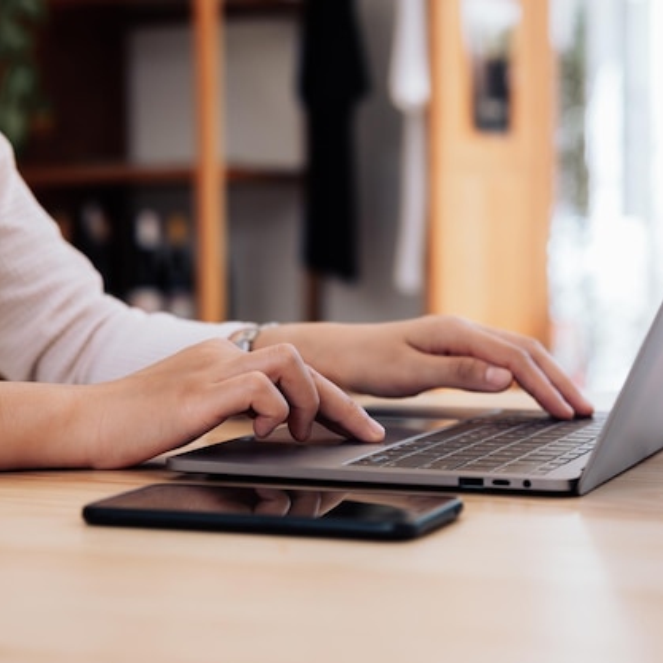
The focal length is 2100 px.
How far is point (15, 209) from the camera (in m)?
1.44
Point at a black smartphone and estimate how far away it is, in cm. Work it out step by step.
Position in the image: (277, 509)
Opposite edges: (86, 506), (458, 512)
Apparent size = √((458 - 86)² + (512 - 506)²) = 372 px
Real size ≈ 15.6 cm
Distance = focal length · real size / apparent size = 2100 · 15.6 / 372 = 88.1 cm
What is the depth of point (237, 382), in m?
1.03
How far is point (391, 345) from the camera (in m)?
1.28
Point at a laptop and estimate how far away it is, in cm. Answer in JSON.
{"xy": [654, 372], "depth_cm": 96.9}
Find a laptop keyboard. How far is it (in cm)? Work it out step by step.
Position in the image: (493, 445)
Opposite edges: (353, 461), (598, 433)
Apparent size = √((598 - 353)² + (461 - 433)²) = 247 px
Real size ≈ 12.6 cm
Distance = focal length · real size / apparent size = 2100 · 12.6 / 247 = 107.1 cm
